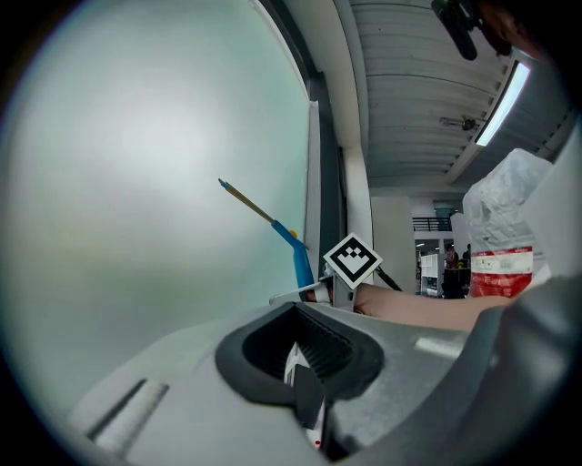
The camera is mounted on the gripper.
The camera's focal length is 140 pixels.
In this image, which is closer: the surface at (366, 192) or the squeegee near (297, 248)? the squeegee near (297, 248)
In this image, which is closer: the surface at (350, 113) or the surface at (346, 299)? the surface at (346, 299)
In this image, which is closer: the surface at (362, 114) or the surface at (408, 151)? the surface at (362, 114)
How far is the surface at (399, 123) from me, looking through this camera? 47.1 inches
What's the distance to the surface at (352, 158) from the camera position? 58.5 inches
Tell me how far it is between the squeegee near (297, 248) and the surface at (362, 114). 68.5 inches
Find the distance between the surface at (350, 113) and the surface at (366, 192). 33.4 inches
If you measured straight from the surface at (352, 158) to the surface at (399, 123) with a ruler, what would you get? 33.8 inches
